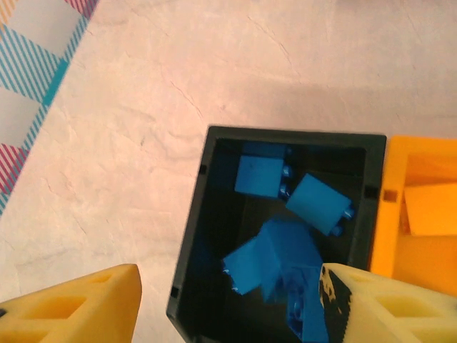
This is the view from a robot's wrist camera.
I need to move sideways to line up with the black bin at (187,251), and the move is 1 in to the left.
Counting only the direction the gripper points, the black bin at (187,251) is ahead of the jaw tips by 3 in.
